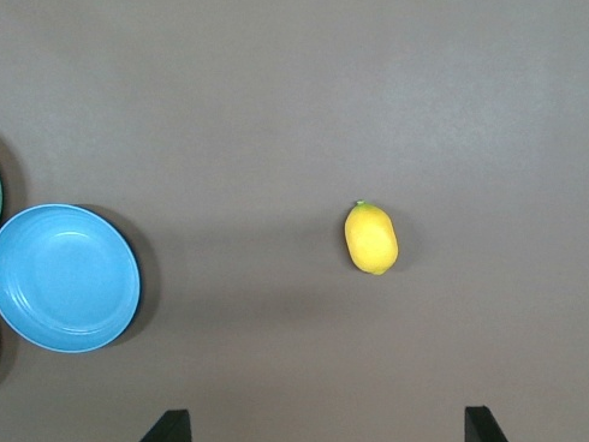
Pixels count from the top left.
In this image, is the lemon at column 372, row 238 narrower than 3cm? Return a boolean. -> false
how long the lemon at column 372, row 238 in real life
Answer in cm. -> It's about 9.2cm long.
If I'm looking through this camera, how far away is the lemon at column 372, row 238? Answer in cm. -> Somewhere near 54.4cm.
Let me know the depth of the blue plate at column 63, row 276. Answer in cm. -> Depth: 61.7cm.
